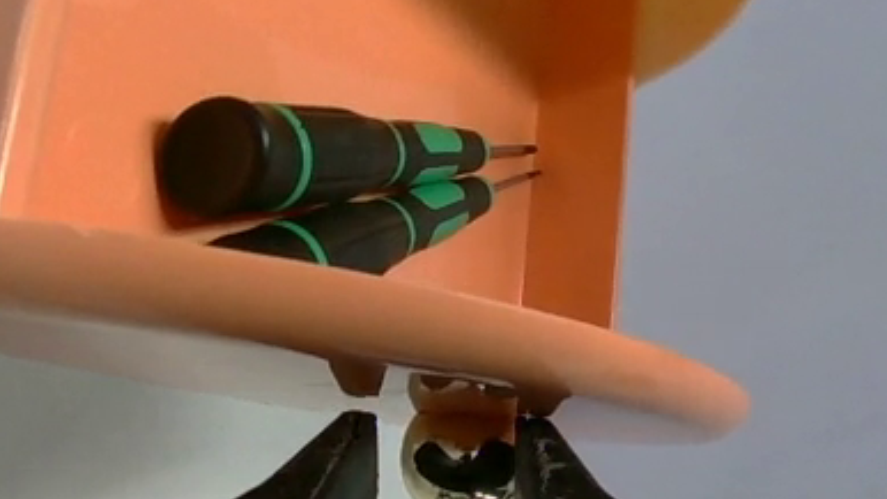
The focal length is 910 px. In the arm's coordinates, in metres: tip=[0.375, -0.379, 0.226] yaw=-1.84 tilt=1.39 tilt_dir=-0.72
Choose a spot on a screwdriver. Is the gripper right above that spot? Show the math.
Screwdriver: at (235, 155)
Where the gripper would land: (337, 436)
Offset right in the picture ≈ -0.041 m
Offset up in the picture ≈ 0.034 m
Picture right, in the arm's axes = (cos(yaw), sin(yaw)) = (cos(-1.84), sin(-1.84)) = (-0.266, -0.964)
Picture up, in the arm's axes = (-sin(yaw), cos(yaw)) = (0.964, -0.266)
Move = offset right × picture right + offset up × picture up = -0.041 × (-0.266, -0.964) + 0.034 × (0.964, -0.266) = (0.044, 0.030) m
Goal = tip + move = (0.375, -0.379) + (0.044, 0.030) = (0.419, -0.349) m
Distance to move = √(0.044² + 0.030²) = 0.053 m
Lined up (within 0.02 m)? 0.053 ≥ 0.02, so no
